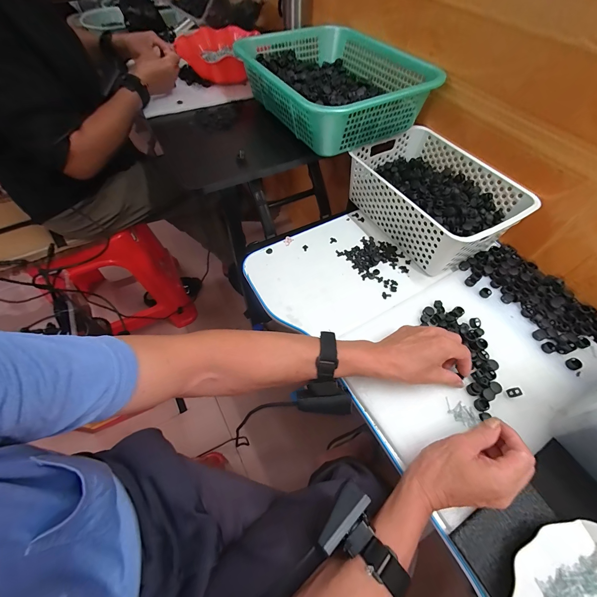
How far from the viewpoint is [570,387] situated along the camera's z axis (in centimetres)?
41.3

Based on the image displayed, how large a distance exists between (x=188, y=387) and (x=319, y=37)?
0.832m

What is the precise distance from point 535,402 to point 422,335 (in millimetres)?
194

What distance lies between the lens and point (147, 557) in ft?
1.106

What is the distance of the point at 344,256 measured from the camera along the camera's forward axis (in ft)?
1.841

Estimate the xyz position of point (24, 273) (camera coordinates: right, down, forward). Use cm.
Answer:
(-72.2, -6.5, 75.2)

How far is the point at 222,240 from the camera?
1123mm

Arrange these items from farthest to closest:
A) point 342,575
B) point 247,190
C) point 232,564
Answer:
1. point 247,190
2. point 232,564
3. point 342,575

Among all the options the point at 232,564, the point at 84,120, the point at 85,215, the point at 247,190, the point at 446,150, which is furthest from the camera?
the point at 247,190

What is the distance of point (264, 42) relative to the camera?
2.137 ft

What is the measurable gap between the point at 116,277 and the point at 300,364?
1.373 metres

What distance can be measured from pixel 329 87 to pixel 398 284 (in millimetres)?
397

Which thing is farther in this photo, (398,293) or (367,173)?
(367,173)

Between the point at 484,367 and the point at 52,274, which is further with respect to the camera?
the point at 52,274

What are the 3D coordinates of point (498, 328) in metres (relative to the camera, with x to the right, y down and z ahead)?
(0.328, 0.048, 0.467)

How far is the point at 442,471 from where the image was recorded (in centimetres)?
30.7

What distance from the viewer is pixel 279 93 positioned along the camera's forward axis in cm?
53.4

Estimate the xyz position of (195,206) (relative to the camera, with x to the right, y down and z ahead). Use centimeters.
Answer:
(-32.0, -28.8, 89.0)

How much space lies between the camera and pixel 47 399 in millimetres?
209

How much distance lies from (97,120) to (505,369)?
84.0 centimetres

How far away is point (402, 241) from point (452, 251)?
0.329ft

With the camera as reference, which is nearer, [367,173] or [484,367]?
[484,367]

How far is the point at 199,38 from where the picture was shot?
0.749m
